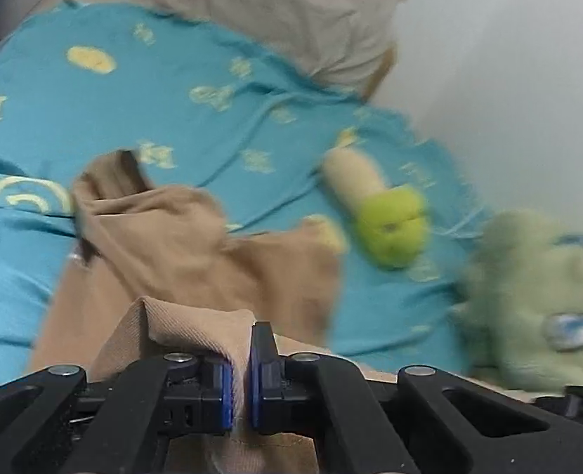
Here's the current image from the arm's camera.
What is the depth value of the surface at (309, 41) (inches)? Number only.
44.1
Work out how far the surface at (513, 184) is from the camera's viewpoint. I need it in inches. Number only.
50.8
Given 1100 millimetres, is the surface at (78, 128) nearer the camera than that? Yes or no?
Yes.
